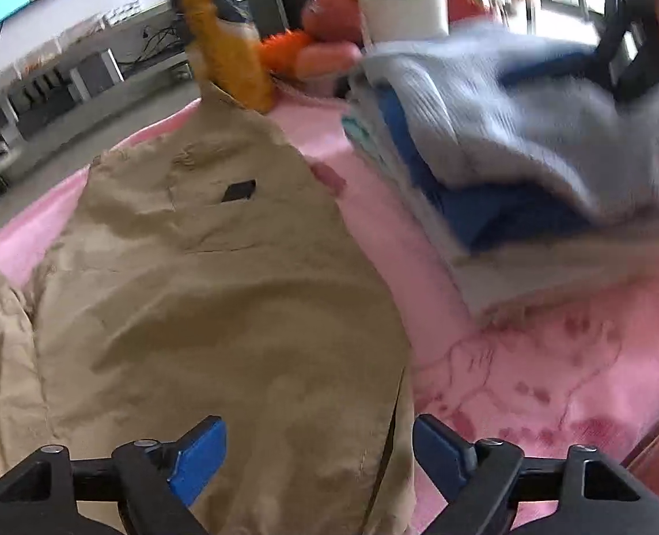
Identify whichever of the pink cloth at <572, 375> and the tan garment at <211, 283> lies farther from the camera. The tan garment.
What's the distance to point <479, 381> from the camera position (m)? ~0.21 m.
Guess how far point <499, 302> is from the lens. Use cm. ~21 cm.
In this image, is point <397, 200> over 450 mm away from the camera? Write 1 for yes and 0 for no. 0
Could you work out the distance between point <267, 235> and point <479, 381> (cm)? ~17 cm.
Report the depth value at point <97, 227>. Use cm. ~37 cm.
